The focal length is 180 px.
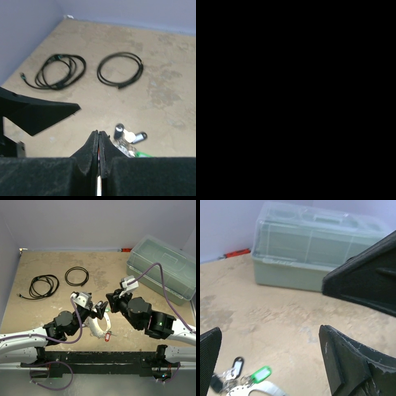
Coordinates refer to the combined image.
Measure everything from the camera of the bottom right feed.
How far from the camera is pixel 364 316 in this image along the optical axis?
562 mm

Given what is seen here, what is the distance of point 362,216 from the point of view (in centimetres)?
58.7

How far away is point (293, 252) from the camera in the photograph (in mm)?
491

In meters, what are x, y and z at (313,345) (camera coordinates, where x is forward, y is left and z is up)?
(0.450, -0.038, -0.120)

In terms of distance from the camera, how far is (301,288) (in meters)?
0.584

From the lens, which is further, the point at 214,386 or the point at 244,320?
the point at 244,320

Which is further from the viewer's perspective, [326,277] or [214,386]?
[214,386]

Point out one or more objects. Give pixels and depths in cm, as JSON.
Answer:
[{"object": "tiny green-headed key", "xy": [260, 373], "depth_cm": 36.7}]

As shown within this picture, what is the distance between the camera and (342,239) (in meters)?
0.477

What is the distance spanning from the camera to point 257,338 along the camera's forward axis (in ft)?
1.415

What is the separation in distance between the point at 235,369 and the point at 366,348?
13.37 inches

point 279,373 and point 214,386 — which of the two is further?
point 279,373

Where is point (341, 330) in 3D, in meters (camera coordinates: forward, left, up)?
(0.504, -0.122, -0.090)

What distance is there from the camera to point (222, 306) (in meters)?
0.484

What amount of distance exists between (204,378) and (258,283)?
1.577 feet

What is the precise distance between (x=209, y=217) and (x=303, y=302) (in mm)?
429

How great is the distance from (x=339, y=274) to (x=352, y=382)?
62 millimetres

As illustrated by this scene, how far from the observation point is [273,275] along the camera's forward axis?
540 millimetres
